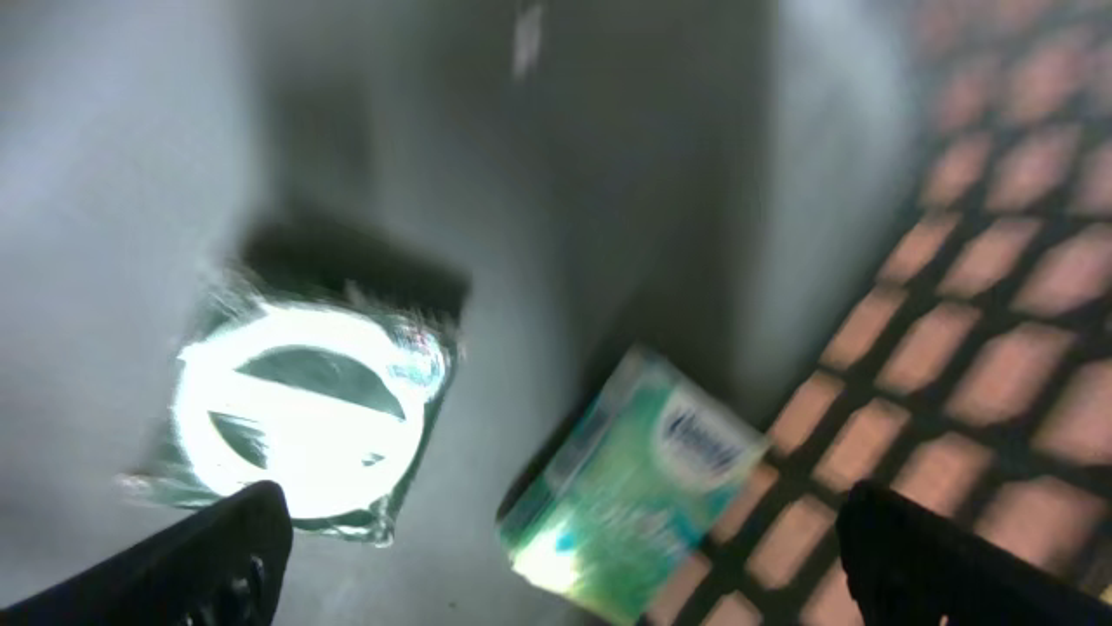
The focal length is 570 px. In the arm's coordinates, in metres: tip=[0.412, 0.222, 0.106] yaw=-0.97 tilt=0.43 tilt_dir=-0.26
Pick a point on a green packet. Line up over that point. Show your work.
Green packet: pixel (635, 487)
Spot straight below the gripper: (466, 373)
Offset right in the image ≈ 0.045 m
Offset up in the image ≈ -0.031 m
Image right, in the arm's axes = (cos(yaw), sin(yaw)) = (cos(-0.97), sin(-0.97)) = (0.565, -0.825)
Image up, in the arm's axes = (-sin(yaw), cos(yaw)) = (0.825, 0.565)
Move = offset right * image right + offset up * image up = 0.045 * (0.565, -0.825) + (-0.031) * (0.825, 0.565) = (0.000, -0.055) m
Target = tip + move = (0.412, 0.222) + (0.000, -0.055) = (0.412, 0.167) m
Distance to move = sqrt(0.000^2 + (-0.055)^2) = 0.055 m
Lined up to begin with (within 0.02 m)? 0.055 >= 0.02, so no
